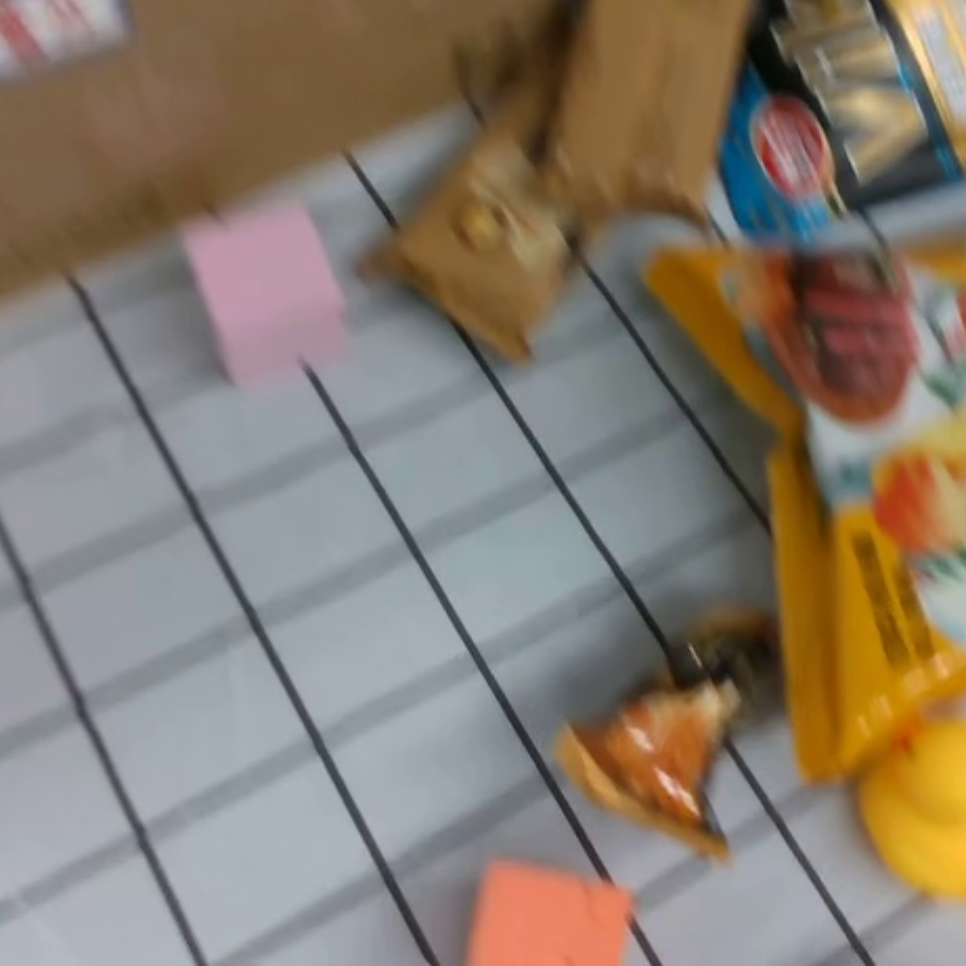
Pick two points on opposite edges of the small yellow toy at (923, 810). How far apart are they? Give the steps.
Physical size ≈ 4.5 cm
Edges: (916, 889), (932, 720)
Apparent size = √((932 - 916)² + (889 - 720)²) = 170 px
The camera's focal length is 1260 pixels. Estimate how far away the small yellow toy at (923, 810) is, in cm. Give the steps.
Depth = focal length · physical size / apparent size = 1260 · 4.5 / 170 = 33.4 cm
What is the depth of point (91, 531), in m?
0.371
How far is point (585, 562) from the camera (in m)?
0.380
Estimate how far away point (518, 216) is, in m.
0.410
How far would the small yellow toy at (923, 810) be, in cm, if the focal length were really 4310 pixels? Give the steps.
Depth = focal length · physical size / apparent size = 4310 · 4.5 / 170 = 114.1 cm
